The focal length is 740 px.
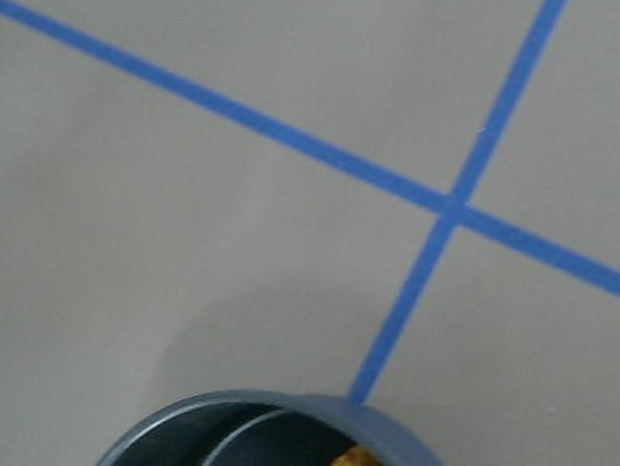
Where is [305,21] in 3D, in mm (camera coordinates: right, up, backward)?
(-2, 110, -394)

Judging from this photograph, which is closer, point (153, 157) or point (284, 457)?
point (284, 457)

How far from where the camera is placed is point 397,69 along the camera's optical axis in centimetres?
37.3

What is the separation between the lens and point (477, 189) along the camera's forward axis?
13.79 inches

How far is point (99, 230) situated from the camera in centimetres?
41.7

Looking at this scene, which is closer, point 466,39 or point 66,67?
point 466,39

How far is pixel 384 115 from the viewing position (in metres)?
0.371

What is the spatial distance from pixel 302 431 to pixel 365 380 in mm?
41

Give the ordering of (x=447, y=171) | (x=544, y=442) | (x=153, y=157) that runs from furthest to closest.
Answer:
(x=153, y=157) > (x=447, y=171) > (x=544, y=442)

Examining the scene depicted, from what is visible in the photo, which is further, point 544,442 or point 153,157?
point 153,157

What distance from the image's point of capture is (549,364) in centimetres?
32.7

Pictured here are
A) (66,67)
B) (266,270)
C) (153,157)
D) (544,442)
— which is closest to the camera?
(544,442)

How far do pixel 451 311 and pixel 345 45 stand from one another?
14.7 cm

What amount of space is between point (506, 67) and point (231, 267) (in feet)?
0.551

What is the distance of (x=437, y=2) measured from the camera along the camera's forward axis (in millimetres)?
371

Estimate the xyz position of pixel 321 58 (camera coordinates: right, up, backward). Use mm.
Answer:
(6, 90, -387)

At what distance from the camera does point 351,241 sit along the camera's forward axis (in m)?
0.367

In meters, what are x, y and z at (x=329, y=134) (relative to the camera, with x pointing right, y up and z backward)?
(0.010, 0.050, -0.380)

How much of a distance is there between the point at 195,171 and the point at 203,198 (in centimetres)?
1.6

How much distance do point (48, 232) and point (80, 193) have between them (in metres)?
0.030

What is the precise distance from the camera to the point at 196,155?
40.4 centimetres

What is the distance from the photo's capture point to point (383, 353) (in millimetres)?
353
